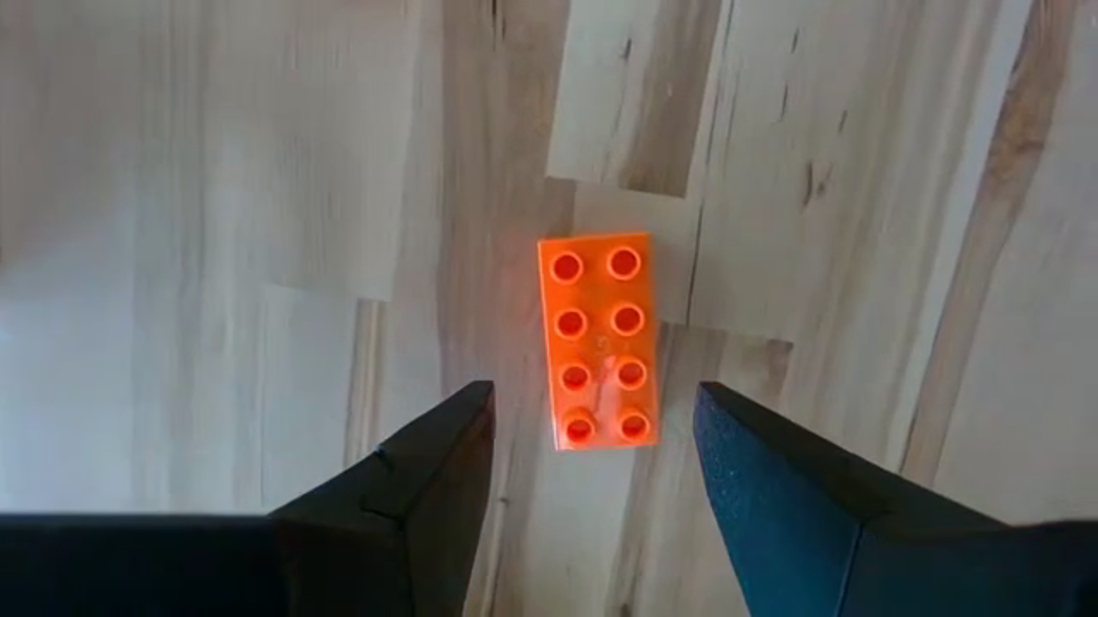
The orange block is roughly 3.2 cm across.
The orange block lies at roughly 15.8 cm from the camera.
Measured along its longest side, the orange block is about 6.3 cm.
